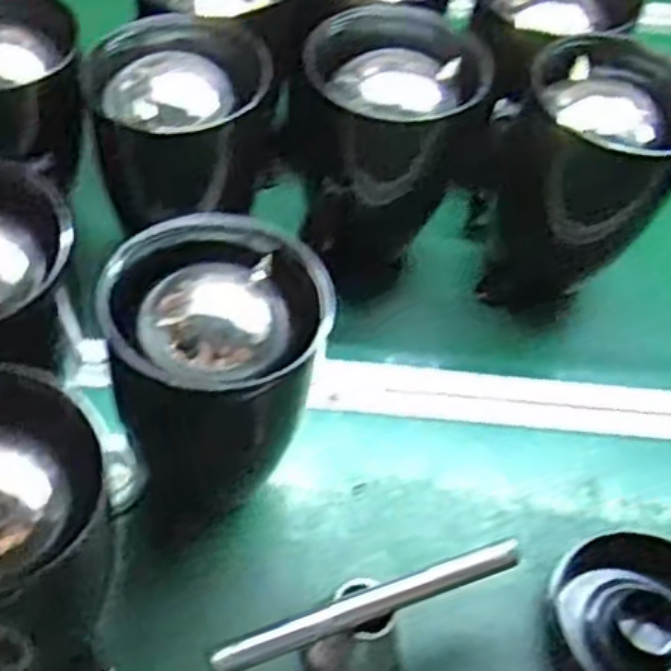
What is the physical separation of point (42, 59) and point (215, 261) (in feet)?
0.798

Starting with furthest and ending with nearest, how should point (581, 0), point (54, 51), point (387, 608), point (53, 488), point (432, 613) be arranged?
point (581, 0) → point (54, 51) → point (432, 613) → point (387, 608) → point (53, 488)

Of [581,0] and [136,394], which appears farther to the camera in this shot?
[581,0]

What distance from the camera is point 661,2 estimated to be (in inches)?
63.47

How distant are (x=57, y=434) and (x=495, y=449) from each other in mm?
361

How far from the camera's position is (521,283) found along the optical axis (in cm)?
83.7

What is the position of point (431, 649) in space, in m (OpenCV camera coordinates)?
(0.061, 0.203, 0.616)

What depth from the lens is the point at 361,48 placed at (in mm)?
716

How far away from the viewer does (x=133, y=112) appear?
650 millimetres

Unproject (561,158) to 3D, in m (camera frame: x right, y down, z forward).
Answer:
(0.177, -0.140, 0.779)

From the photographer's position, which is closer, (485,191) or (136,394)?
(136,394)

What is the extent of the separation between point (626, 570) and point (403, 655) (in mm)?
164

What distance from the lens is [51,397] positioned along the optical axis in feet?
1.561

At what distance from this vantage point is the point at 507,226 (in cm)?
83.0

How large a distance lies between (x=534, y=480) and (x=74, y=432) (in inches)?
14.76

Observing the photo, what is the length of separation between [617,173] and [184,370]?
387 millimetres

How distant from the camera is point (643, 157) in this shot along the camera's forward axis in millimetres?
719

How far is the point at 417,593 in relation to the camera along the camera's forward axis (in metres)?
0.580

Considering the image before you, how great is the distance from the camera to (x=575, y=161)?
771mm

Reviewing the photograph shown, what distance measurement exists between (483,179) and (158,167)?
0.297 m

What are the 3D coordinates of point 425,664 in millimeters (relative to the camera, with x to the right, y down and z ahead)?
(56, 211, 610)

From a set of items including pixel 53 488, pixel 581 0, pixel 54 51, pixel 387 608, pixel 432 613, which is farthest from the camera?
pixel 581 0

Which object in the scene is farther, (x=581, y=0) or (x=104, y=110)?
(x=581, y=0)
